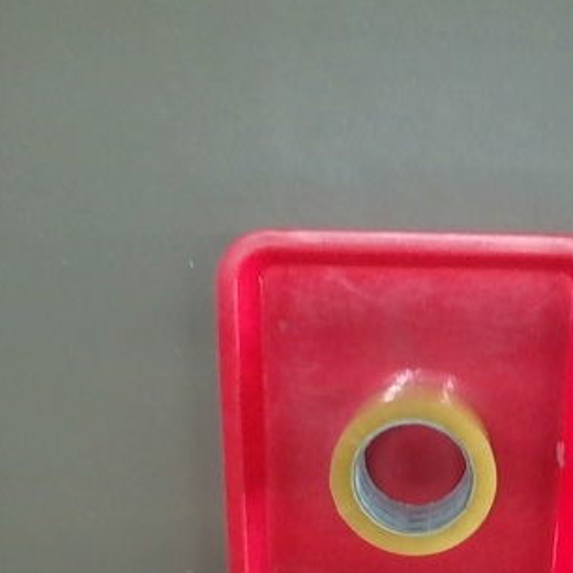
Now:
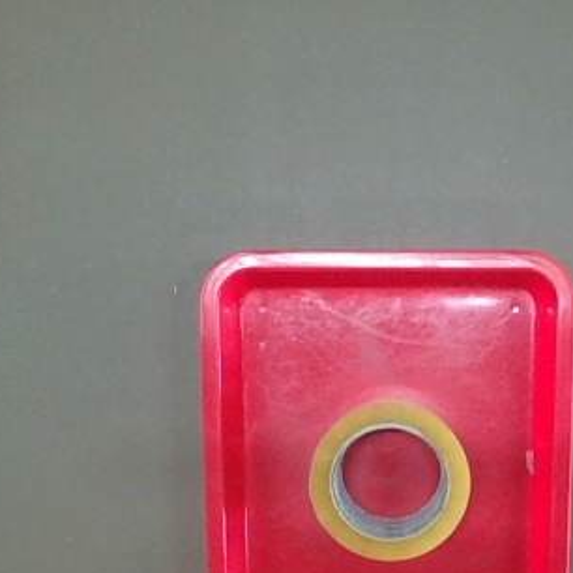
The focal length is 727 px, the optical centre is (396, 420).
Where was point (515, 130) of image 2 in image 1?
[564, 93]
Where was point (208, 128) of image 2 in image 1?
[224, 87]
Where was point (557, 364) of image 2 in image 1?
out of view
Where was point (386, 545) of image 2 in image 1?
[407, 540]
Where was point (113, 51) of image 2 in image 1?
out of view
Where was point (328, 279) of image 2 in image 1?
[353, 258]
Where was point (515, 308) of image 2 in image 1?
[554, 292]
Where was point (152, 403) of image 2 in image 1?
[170, 382]
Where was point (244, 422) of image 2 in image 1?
[264, 404]
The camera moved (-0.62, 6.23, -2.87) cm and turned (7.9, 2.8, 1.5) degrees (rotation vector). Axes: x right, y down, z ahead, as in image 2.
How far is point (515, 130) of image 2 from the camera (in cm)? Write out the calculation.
Match in image 1: (564, 93)
Lens distortion: small
With the camera's turn undone = (564, 93) rotated by (-7.9, -2.8, -1.5) degrees = (513, 206)
Parallax in y = 206 − 130 = 76 px
Pixels from centre = 206 − 420 = -214 px
Depth = (focal length × move down − pixels from centre × move ahead) ÷ parallax = (727 × 6.23 − (-214) × (-2.87)) ÷ 76 = (4529.21 − 614.18) ÷ 76 = 3915.03 ÷ 76 = 51.5 cm
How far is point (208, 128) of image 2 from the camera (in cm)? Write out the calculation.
Match in image 1: (224, 87)
Lens distortion: small
With the camera's turn undone = (224, 87) rotated by (-7.9, -2.8, -1.5) degrees = (189, 203)
Parallax in y = 203 − 128 = 75 px
Pixels from centre = 203 − 420 = -217 px
Depth = (focal length × move down − pixels from centre × move ahead) ÷ parallax = (727 × 6.23 − (-217) × (-2.87)) ÷ 75 = (4529.21 − 622.79) ÷ 75 = 3906.42 ÷ 75 = 52.1 cm
